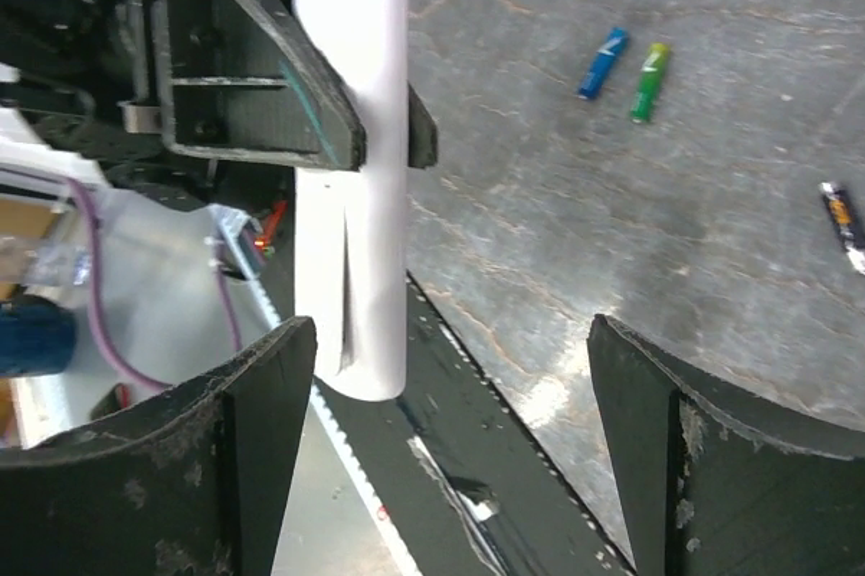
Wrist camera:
- L/R of the blue battery @ [615, 42] w.r.t. gripper: right
- end effector lateral offset to the green battery @ [654, 66]: 11.1 centimetres to the right
- fingertips to the dark battery @ [836, 199]: 19.9 centimetres
- remaining stroke from the jaw tips to the green battery @ [654, 66]: 19.0 centimetres
